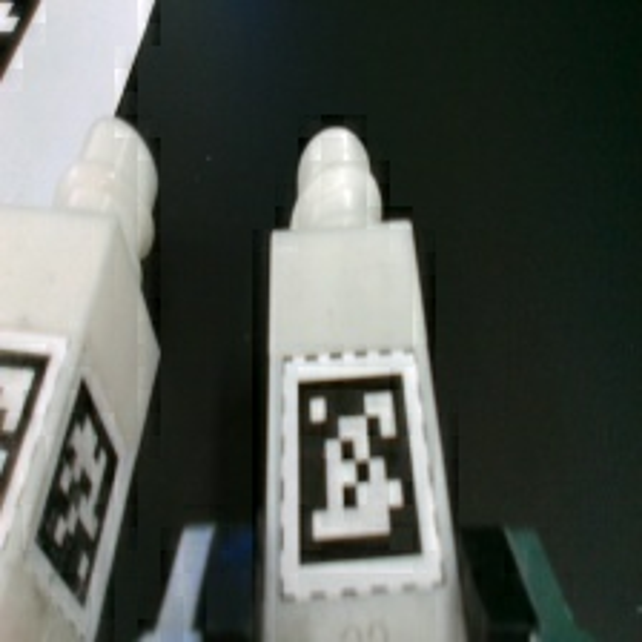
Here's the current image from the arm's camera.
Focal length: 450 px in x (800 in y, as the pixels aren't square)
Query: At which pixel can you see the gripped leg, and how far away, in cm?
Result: x=356, y=374, 8.2 centimetres
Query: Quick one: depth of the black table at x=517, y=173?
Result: 15.0 centimetres
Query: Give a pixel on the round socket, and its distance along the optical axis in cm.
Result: I can't see the round socket here.
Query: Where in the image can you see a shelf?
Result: I can't spot any shelf.
